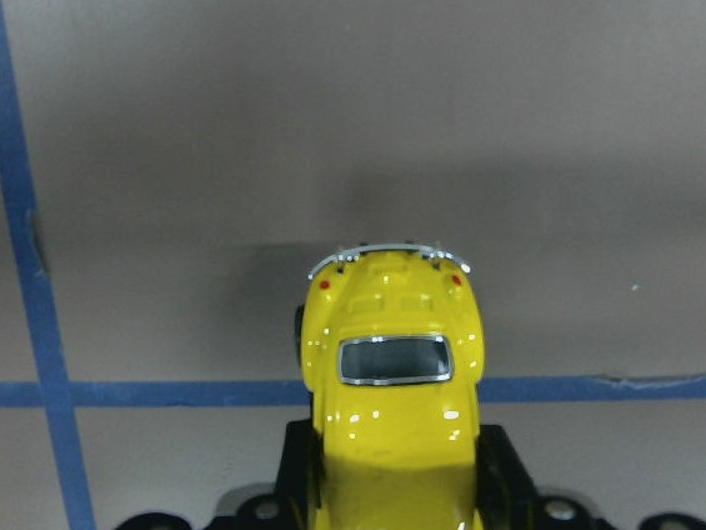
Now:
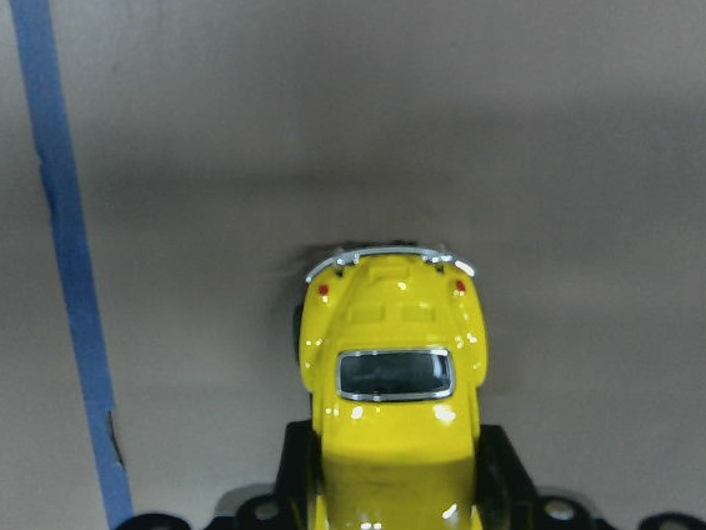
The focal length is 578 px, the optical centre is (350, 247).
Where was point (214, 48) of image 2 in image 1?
out of view
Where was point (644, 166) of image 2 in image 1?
out of view
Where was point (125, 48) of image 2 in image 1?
out of view
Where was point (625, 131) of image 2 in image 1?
out of view
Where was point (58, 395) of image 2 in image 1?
out of view
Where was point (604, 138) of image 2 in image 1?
out of view
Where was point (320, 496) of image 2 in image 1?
on the gripper
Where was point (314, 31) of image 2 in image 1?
out of view
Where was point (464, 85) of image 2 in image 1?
out of view
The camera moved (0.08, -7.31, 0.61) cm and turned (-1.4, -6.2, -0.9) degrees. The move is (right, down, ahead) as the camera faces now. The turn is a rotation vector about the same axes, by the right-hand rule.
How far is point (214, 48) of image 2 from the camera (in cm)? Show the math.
In image 1: out of view, so can't triangulate
Depth by eye: about 14.2 cm
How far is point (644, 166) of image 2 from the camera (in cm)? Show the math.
In image 1: out of view, so can't triangulate
Depth by eye: about 14.0 cm
